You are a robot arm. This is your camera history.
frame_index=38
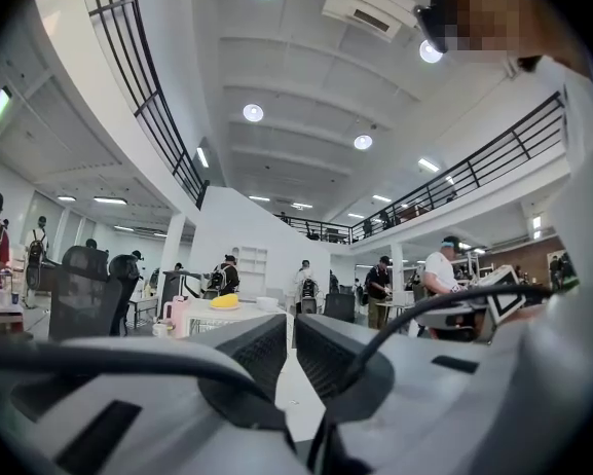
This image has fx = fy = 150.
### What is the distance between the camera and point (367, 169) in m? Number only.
5.07

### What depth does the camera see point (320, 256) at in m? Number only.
4.51

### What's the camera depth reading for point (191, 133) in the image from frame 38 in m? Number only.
2.90

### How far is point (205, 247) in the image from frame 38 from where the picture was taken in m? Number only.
3.64

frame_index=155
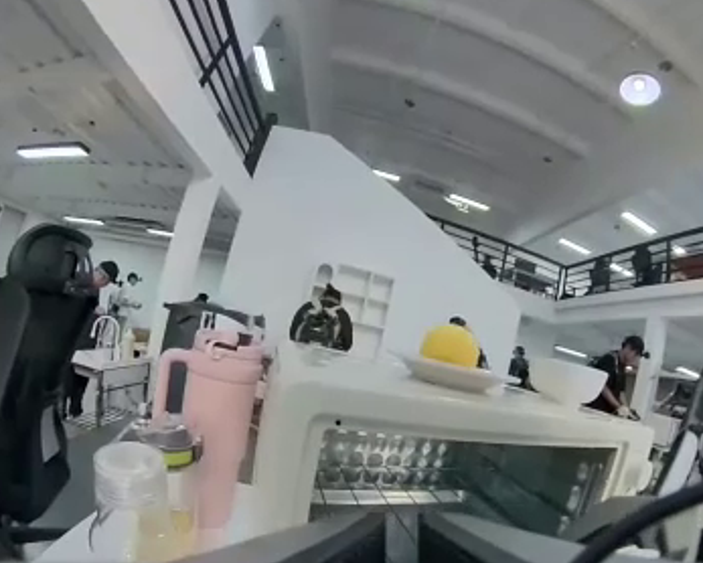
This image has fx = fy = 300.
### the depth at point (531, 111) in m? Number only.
4.39

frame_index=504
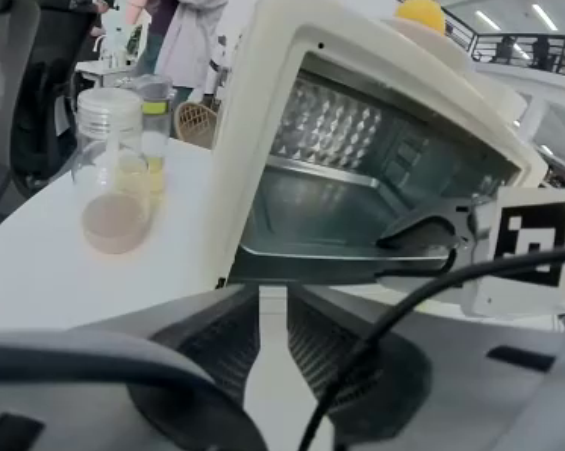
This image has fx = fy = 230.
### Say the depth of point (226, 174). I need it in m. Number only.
0.12

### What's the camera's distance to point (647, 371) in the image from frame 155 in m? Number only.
2.69

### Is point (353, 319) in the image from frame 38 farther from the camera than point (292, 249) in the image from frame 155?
No

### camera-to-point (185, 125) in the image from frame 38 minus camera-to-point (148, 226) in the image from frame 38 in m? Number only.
-1.07

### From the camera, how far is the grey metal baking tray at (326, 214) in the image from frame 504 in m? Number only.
0.32

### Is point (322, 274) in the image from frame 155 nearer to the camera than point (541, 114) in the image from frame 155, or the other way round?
point (322, 274) in the image from frame 155

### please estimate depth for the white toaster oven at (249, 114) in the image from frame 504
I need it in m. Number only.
0.10

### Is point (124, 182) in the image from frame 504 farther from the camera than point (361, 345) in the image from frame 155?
No

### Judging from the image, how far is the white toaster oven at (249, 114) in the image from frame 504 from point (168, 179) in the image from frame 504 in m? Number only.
0.30

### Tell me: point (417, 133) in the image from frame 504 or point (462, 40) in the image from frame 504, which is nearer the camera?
point (417, 133) in the image from frame 504

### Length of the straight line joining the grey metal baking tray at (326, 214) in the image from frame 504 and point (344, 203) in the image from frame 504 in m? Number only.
0.06

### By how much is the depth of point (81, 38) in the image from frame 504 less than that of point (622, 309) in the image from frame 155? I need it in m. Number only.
2.89

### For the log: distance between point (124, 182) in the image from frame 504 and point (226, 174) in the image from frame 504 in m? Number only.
0.13

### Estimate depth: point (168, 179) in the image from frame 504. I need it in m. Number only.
0.35

